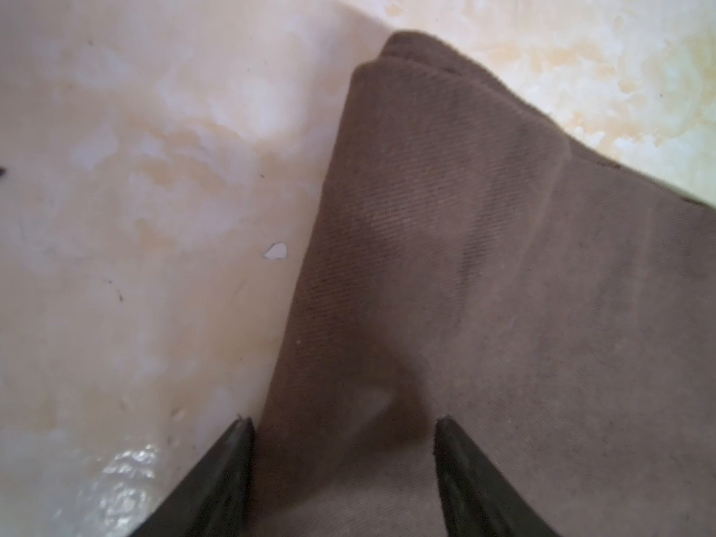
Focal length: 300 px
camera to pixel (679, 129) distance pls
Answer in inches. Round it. 7 inches
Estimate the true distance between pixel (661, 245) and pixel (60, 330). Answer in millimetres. 227 millimetres
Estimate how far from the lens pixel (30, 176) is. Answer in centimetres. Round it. 7 centimetres
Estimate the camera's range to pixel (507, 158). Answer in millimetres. 87 millimetres
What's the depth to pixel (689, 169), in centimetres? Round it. 19 centimetres
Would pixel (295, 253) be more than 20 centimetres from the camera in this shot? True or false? false
